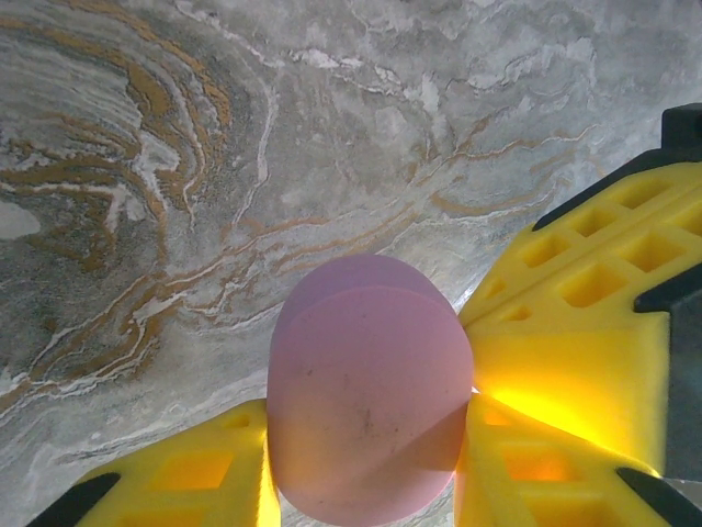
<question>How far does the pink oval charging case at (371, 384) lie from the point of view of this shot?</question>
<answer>I'd say 0.078 meters.</answer>
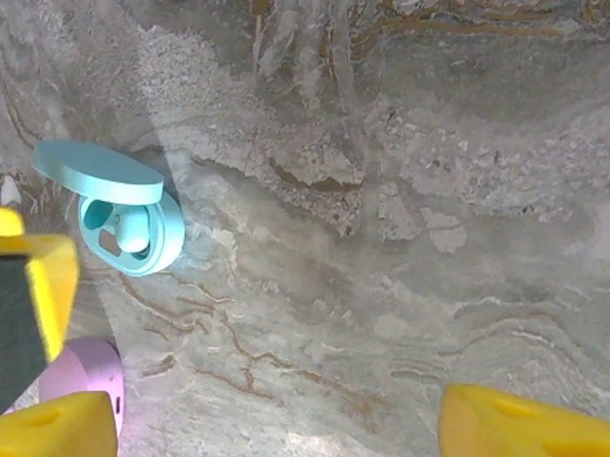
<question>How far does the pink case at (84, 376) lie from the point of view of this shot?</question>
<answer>I'd say 0.241 meters.</answer>
